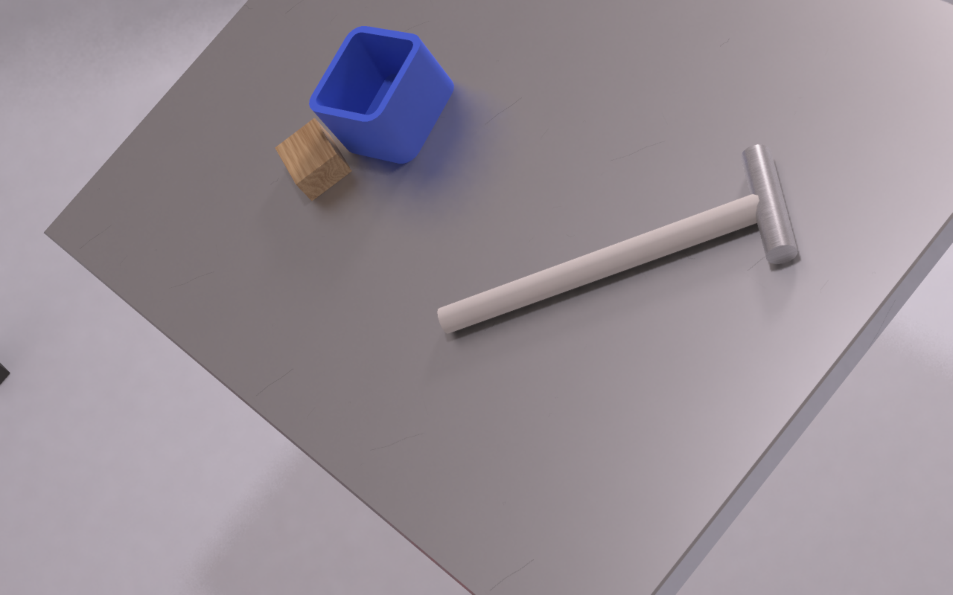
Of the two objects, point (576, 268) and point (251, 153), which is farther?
point (251, 153)

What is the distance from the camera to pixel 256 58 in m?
1.84

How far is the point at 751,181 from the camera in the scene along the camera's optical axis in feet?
4.68

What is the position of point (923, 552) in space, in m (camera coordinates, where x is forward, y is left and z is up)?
(2.048, -0.552, -0.316)

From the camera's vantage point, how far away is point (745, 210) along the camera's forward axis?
1413 mm

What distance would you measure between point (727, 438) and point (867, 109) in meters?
0.32

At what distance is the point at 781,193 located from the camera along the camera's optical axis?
1416 millimetres

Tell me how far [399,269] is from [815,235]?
0.41m

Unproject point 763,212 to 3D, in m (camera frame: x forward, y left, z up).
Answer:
(1.401, -0.242, 0.072)

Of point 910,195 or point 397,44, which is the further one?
point 397,44

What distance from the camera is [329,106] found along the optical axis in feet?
5.47

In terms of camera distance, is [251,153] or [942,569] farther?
[942,569]

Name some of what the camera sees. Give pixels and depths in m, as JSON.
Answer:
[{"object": "bin", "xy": [367, 87], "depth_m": 1.705}]

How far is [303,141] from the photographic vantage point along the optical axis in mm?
1689

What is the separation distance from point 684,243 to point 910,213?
0.629 ft

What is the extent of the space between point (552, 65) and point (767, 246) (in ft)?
1.16

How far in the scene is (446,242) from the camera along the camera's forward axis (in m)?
1.58

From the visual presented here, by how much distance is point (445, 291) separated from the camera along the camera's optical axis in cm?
154.8
